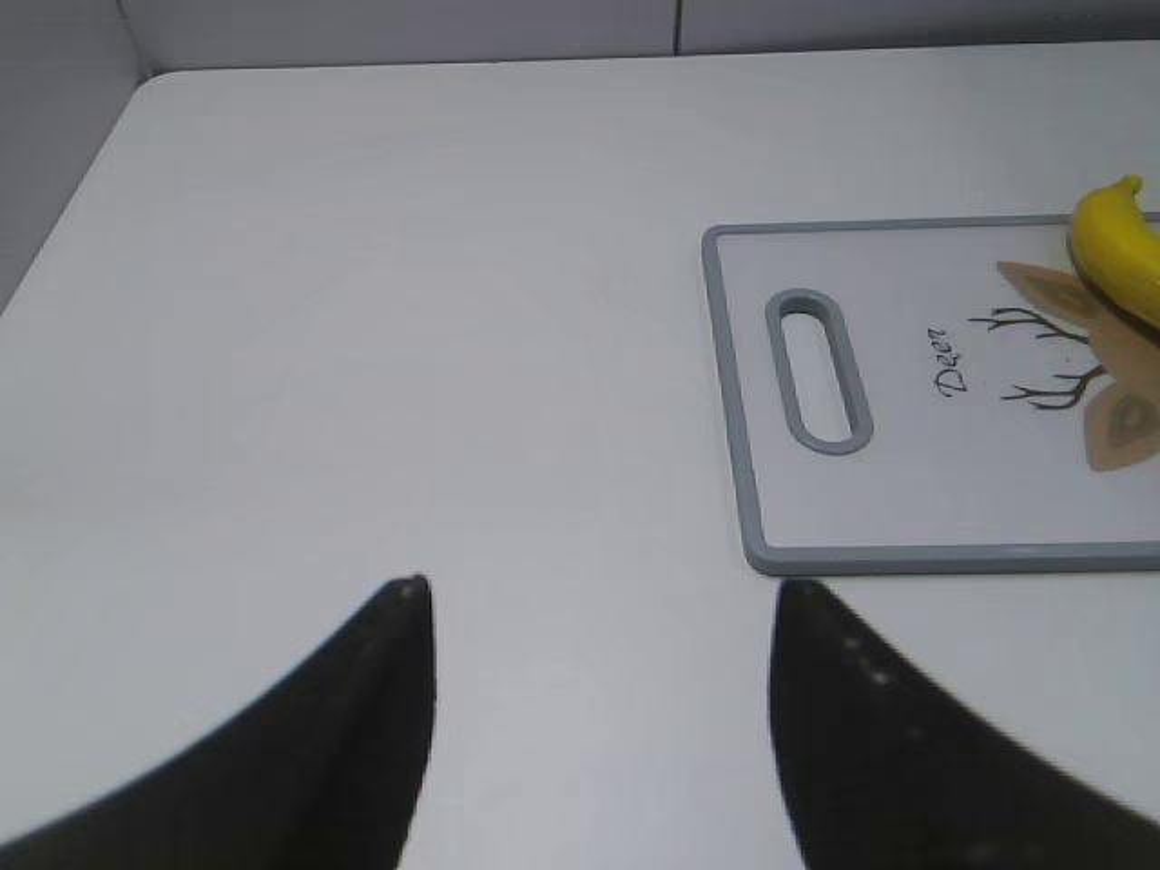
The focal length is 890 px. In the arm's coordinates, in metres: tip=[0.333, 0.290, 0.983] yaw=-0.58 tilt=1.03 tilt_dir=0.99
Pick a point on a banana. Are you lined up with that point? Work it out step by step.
Banana: pixel (1124, 245)
Where the gripper would land if lowered vertically: below the picture
Offset right in the picture ≈ 0.270 m
Offset up in the picture ≈ 0.302 m
Picture right, in the arm's axes = (cos(yaw), sin(yaw)) = (cos(-0.58), sin(-0.58)) = (0.836, -0.548)
Picture up, in the arm's axes = (-sin(yaw), cos(yaw)) = (0.548, 0.836)
Move = offset right × picture right + offset up × picture up = 0.270 × (0.836, -0.548) + 0.302 × (0.548, 0.836) = (0.391, 0.105) m
New position = tip + move = (0.333, 0.290) + (0.391, 0.105) = (0.724, 0.395) m
Length of the move = √(0.391² + 0.105²) = 0.405 m
Lined up (within 0.02 m)? 0.405 ≥ 0.02, so no
